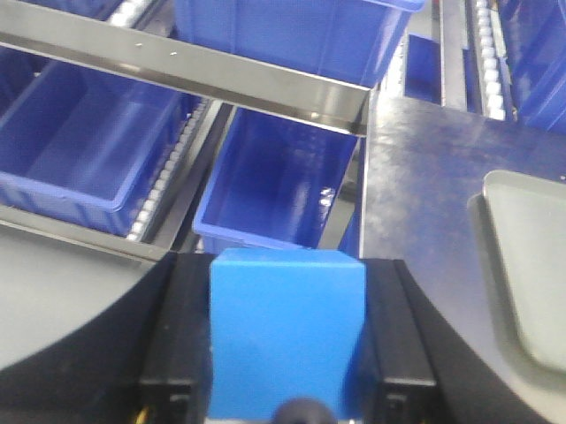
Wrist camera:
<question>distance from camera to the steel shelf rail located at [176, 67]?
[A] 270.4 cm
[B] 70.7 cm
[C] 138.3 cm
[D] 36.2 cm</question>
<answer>B</answer>
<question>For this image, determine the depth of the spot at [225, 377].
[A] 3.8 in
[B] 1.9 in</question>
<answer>A</answer>
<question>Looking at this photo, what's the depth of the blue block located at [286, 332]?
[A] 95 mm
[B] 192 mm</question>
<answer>A</answer>
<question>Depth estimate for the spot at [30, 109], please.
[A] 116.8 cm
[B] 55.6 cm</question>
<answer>A</answer>
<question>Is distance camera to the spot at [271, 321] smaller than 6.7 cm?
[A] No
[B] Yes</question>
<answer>A</answer>
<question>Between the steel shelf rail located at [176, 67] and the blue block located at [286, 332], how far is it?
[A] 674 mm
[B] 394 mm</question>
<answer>A</answer>
